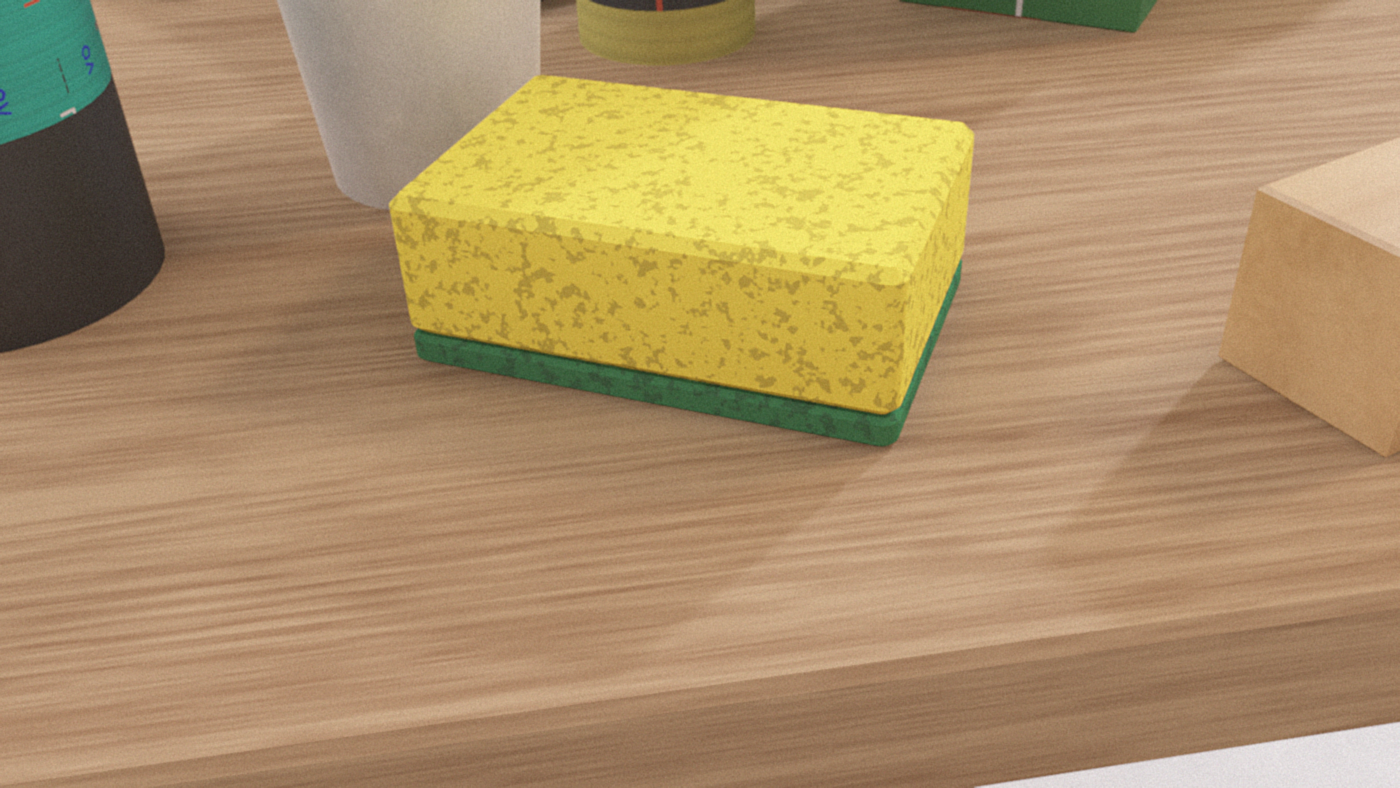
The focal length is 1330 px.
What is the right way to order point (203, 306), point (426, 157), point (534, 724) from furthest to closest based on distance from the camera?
point (426, 157), point (203, 306), point (534, 724)

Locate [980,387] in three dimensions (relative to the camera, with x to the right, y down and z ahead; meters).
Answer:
(0.049, -0.001, 0.234)

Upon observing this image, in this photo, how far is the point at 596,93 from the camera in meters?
0.260

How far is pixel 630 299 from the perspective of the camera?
0.220 meters

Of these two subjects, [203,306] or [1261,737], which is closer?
[1261,737]

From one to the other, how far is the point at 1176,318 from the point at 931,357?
0.049 meters

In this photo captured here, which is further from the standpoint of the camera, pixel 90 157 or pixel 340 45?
pixel 340 45

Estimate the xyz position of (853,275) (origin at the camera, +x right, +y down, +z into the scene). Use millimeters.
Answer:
(23, -18, 203)

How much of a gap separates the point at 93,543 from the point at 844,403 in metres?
0.121

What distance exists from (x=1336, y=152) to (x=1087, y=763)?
0.176m

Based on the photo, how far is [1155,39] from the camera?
36.4cm

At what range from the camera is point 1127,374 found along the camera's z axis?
0.235 m

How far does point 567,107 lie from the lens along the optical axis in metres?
0.255

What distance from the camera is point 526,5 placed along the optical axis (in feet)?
0.929

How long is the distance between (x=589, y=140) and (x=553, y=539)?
79 mm

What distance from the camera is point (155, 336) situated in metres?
0.256

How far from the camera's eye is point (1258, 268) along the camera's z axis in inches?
8.80

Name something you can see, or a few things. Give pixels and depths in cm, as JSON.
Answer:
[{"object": "sponge", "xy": [693, 252], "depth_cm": 21.1}]
